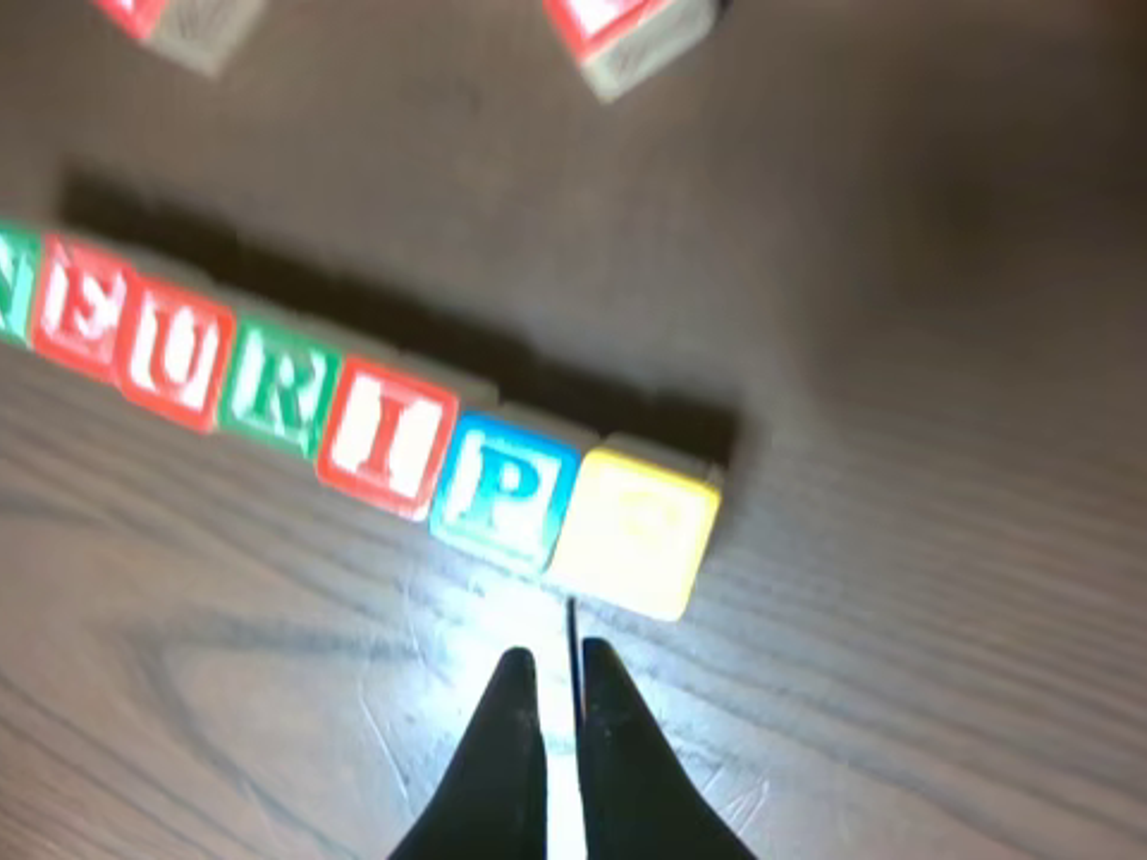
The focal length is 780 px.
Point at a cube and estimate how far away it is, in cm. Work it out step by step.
Position in the image: (390, 409)
Endpoints: (366, 500), (406, 372)
Size in pixels = sqrt((406 - 366)**2 + (500 - 372)**2) = 134 px
Real size ~ 3.1 cm
Depth = focal length * real size / size in pixels = 780 * 3.1 / 134 = 18.0 cm
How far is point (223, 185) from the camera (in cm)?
21.7
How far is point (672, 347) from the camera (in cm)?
19.0
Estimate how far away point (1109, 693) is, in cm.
17.2
